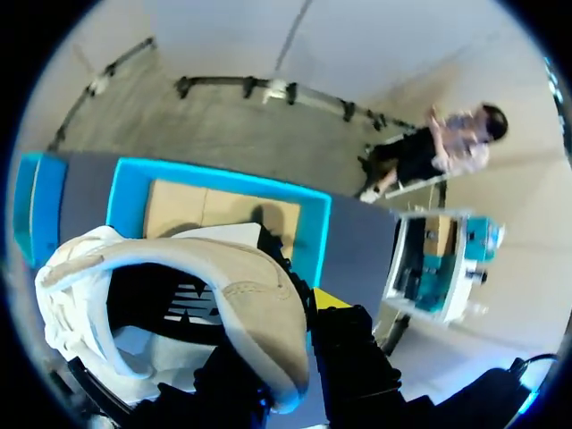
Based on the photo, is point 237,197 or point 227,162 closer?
point 237,197

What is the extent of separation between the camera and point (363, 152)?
56.60 inches

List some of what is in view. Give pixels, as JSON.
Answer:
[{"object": "shoe", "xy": [179, 303]}]

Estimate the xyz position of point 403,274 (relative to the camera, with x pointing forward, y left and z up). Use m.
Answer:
(1.324, -0.861, -0.451)

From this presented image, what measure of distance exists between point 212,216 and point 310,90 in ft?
4.384

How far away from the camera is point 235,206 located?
0.383 meters

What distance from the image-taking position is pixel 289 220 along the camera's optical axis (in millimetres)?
420

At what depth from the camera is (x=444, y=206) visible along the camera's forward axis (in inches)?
69.08

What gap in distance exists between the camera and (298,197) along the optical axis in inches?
13.09

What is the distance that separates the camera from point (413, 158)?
36.63 inches

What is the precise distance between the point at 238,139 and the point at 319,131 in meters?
0.604

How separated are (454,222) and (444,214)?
0.133 m

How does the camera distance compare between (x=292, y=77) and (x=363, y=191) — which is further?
(x=363, y=191)

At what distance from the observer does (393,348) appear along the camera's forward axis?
58.05 inches

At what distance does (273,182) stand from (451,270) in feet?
4.968

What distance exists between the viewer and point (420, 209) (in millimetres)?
1695

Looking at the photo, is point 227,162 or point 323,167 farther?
point 323,167

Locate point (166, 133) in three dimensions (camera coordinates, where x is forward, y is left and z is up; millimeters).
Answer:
(961, 908, 594)
